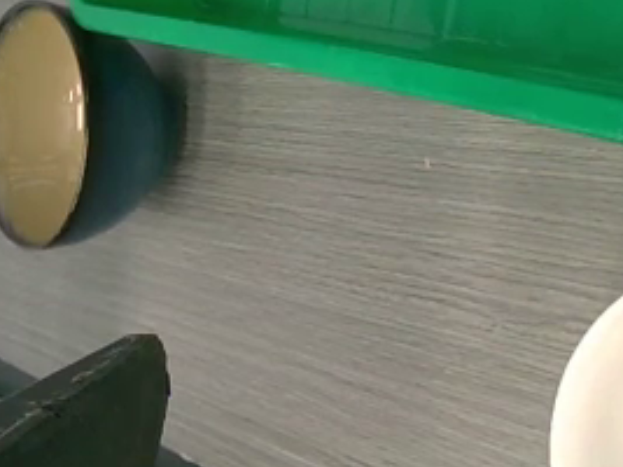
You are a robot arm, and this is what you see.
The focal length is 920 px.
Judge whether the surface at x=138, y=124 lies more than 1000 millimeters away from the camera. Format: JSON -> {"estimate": false}
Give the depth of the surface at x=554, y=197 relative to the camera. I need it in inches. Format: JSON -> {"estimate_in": 12.6}
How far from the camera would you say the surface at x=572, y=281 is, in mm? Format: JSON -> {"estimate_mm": 315}
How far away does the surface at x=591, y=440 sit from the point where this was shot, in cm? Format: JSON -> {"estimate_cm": 25.1}
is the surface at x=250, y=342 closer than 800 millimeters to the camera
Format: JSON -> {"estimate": true}
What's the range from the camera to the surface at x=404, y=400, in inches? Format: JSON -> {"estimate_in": 15.0}
